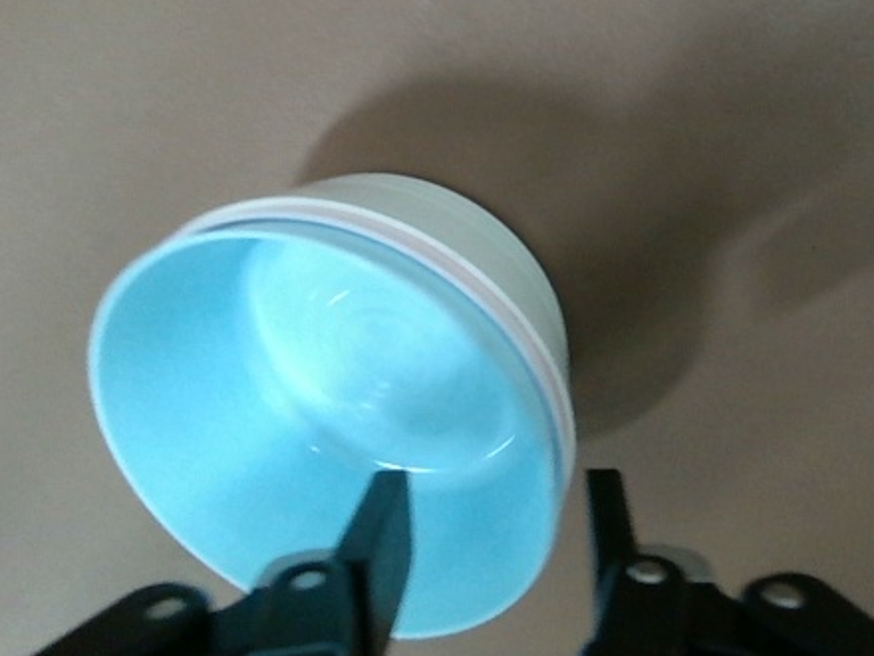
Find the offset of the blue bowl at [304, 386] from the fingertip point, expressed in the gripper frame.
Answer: 2.1 in to the left, 0.5 in up and 1.8 in forward.
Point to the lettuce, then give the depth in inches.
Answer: Not found.
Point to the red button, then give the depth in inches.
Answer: Not in the image.
